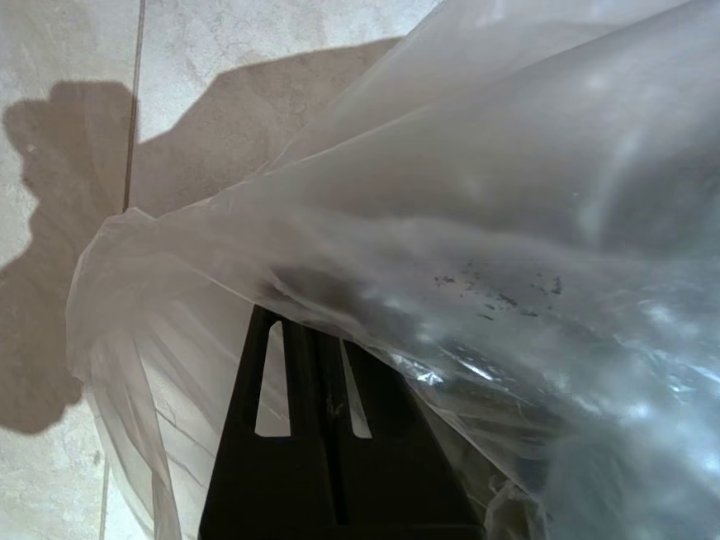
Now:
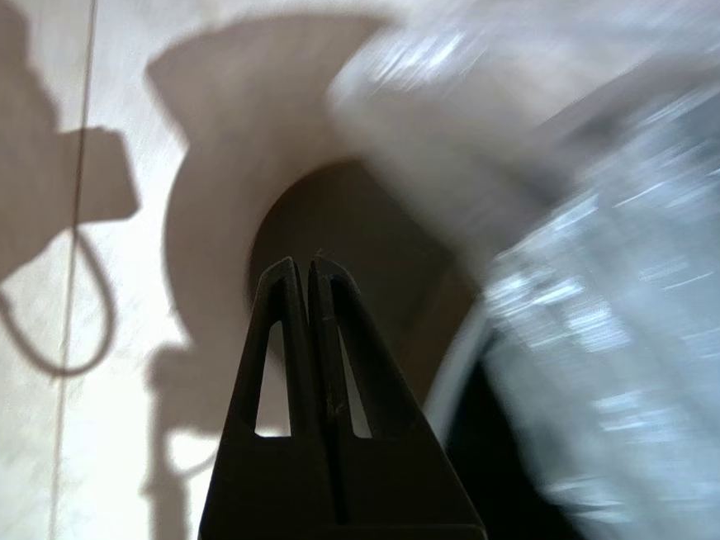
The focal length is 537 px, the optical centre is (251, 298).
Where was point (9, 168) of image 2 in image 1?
[51, 238]
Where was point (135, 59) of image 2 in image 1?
[178, 119]
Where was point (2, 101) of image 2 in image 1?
[44, 171]
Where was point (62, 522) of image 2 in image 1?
out of view
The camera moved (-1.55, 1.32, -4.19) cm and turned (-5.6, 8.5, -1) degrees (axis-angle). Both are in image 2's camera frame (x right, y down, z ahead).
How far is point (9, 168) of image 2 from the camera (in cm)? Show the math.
Same point in image 1: (51, 238)
Lens distortion: small
With the camera's turn undone = (51, 238) rotated by (5.6, -8.5, 1) degrees = (-49, 173)
Disparity in x = -49 - 9 = -58 px
Pixels from centre = -49 - 251 = -300 px
Depth = (focal length · move right - pixels from centre · move ahead) / disparity = (537 · (-1.55) - (-300) · (-4.19)) / (-58) = (-832.35 - 1257) / (-58) = -2089.35 / (-58) = 36.0 cm
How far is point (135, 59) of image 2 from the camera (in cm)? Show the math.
Same point in image 1: (178, 119)
Lens distortion: small
With the camera's turn undone = (178, 119) rotated by (5.6, -8.5, 1) degrees = (94, 49)
Disparity in x = 94 - 135 = -41 px
Pixels from centre = 94 - 251 = -157 px
Depth = (focal length · move right - pixels from centre · move ahead) / disparity = (537 · (-1.55) - (-157) · (-4.19)) / (-41) = (-832.35 - 657.83) / (-41) = -1490.18 / (-41) = 36.3 cm
